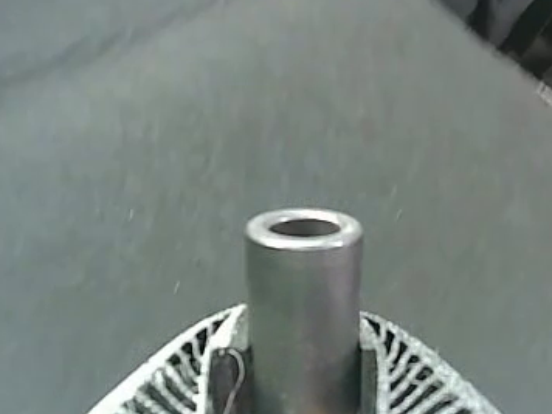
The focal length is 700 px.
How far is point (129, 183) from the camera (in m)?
0.283
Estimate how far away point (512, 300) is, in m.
0.320
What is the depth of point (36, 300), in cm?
23.7
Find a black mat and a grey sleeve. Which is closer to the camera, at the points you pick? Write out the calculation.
Black mat: pixel (20, 160), depth ≈ 27.1 cm
Grey sleeve: pixel (301, 300), depth ≈ 11.6 cm
Comparison: 11.6 < 27.1
Answer: grey sleeve
